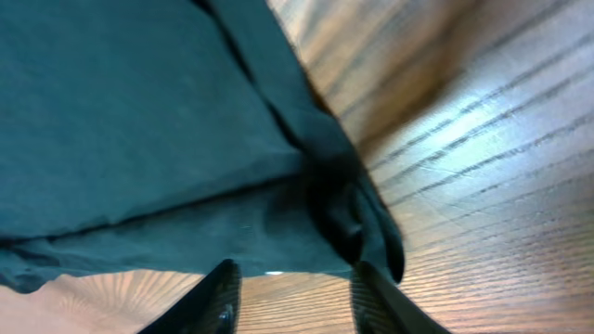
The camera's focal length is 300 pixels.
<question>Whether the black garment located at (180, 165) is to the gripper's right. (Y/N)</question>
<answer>N</answer>
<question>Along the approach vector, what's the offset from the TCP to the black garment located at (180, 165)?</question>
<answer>2.4 in</answer>
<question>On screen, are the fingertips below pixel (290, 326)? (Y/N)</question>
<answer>N</answer>
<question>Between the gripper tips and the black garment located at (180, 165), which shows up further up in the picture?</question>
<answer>the black garment located at (180, 165)</answer>
